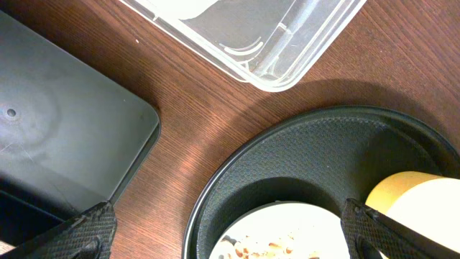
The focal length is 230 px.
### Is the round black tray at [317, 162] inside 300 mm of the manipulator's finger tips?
Yes

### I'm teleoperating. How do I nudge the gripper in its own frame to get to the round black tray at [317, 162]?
Right by 102 mm, down by 82 mm, forward by 158 mm

